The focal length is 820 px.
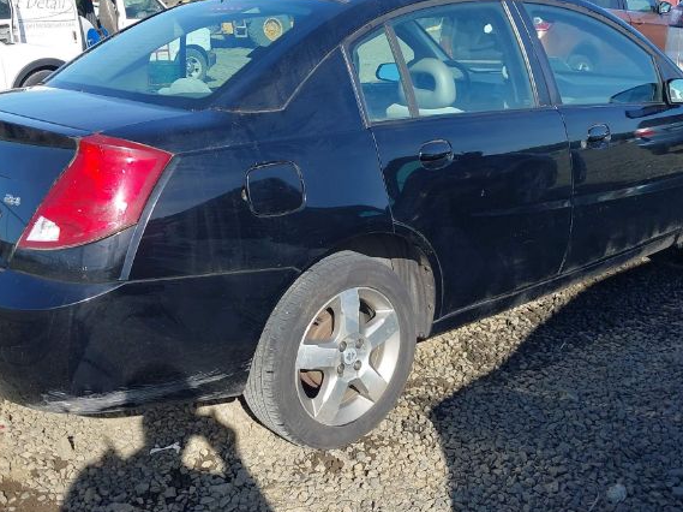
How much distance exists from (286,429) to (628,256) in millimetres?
2154

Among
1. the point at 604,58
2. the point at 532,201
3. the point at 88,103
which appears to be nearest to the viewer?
the point at 88,103

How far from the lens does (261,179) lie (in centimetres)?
256

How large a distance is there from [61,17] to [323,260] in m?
11.9

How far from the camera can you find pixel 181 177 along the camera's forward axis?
7.95 feet

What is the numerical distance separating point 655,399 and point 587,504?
831 mm

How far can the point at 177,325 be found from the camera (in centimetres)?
248

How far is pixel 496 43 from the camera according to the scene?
3537 mm

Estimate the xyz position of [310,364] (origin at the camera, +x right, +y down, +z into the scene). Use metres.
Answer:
(-0.11, 0.37, 2.85)

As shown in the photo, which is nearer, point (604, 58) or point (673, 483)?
point (673, 483)

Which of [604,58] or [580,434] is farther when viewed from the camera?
[604,58]

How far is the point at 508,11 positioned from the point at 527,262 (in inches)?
43.2

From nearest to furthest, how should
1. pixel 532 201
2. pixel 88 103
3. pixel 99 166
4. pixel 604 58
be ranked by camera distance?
pixel 99 166 < pixel 88 103 < pixel 532 201 < pixel 604 58

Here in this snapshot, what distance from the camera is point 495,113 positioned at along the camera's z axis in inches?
131

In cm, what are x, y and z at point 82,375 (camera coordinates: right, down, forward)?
(-78, 36, 243)

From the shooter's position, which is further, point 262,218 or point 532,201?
point 532,201

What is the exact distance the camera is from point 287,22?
3.03 m

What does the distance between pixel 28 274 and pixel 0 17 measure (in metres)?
12.2

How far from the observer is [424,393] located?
3.47 m

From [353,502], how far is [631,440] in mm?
1101

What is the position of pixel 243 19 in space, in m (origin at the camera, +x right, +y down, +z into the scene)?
(-0.39, -0.94, 3.21)

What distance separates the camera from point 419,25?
10.9 feet

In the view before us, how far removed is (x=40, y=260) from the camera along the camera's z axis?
239cm
